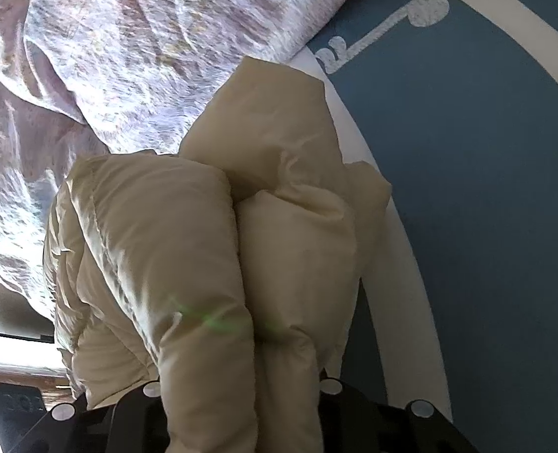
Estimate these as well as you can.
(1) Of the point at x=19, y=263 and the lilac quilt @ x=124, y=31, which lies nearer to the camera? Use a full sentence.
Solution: Checking the point at x=19, y=263 against the lilac quilt @ x=124, y=31, the one with less depth is the lilac quilt @ x=124, y=31.
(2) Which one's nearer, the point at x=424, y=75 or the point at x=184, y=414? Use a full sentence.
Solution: Of the point at x=424, y=75 and the point at x=184, y=414, the lower depth value goes to the point at x=184, y=414.
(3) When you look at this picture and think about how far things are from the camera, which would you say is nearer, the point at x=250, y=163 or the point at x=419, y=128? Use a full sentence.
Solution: Of the point at x=250, y=163 and the point at x=419, y=128, the shallower in depth is the point at x=250, y=163.
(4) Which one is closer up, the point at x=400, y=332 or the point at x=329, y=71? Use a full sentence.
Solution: Comparing the point at x=400, y=332 with the point at x=329, y=71, the nearer to the camera is the point at x=400, y=332.
